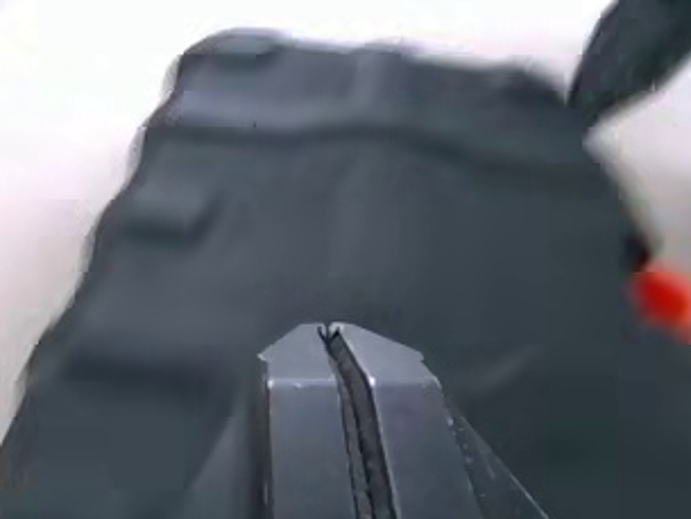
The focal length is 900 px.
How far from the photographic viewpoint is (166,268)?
22.3cm

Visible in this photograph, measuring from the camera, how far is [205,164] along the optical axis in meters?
0.265

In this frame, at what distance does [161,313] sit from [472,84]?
17.2cm

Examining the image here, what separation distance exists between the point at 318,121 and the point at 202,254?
80mm

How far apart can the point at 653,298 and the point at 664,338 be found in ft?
0.051

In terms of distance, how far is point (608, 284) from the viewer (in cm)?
24.4

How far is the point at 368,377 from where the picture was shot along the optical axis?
0.250ft

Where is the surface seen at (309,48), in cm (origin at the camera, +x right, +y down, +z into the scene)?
(-1.5, -8.1, 34.9)

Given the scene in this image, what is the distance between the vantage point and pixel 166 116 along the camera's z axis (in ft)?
0.959

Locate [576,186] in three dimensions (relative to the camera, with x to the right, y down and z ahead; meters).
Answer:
(0.068, -0.021, 0.274)

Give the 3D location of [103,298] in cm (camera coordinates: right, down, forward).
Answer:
(-5.8, 0.9, 21.0)

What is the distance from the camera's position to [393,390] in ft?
0.245

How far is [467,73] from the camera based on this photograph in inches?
13.40

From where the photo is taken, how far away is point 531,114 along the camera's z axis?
0.322 metres

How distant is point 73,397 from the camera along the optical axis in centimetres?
18.2
